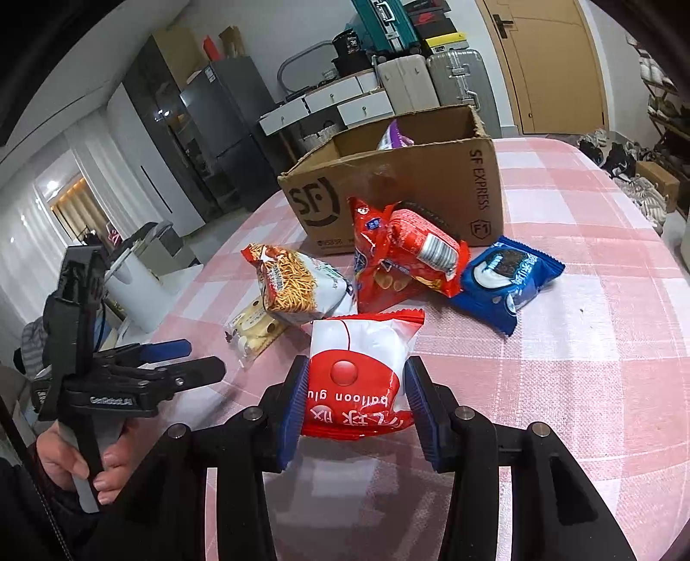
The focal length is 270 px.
<question>Distance, point (x=315, y=486) to point (x=554, y=414)?
Options: 311 millimeters | 31 millimeters | 66 millimeters | 144 millimeters</question>
<answer>144 millimeters</answer>
<question>the depth at point (x=554, y=414)?
Options: 104 millimeters | 55 millimeters | 15 millimeters | 29 millimeters</question>
<answer>104 millimeters</answer>
<question>Point (x=299, y=131) from point (x=350, y=388), distance?
Options: 2292 millimeters | 1481 millimeters | 957 millimeters</question>
<answer>2292 millimeters</answer>
<question>When you look at this photo, can you tell me which of the two, point (x=413, y=443) or point (x=299, y=131), is positioned farther away from the camera that took it?
Options: point (x=299, y=131) | point (x=413, y=443)</question>
<answer>point (x=299, y=131)</answer>
<question>Tell me the distance from the camera to point (x=236, y=342).
Options: 232 millimeters | 408 millimeters</question>
<answer>232 millimeters</answer>
<question>How far do you reckon point (x=513, y=101) is from point (x=236, y=342)?
Options: 1529 millimeters | 3691 millimeters | 5737 millimeters | 2375 millimeters</question>
<answer>2375 millimeters</answer>
<question>Which one is more distant from the lens: point (x=315, y=486) or point (x=513, y=101)?
Options: point (x=315, y=486) | point (x=513, y=101)</question>
<answer>point (x=513, y=101)</answer>
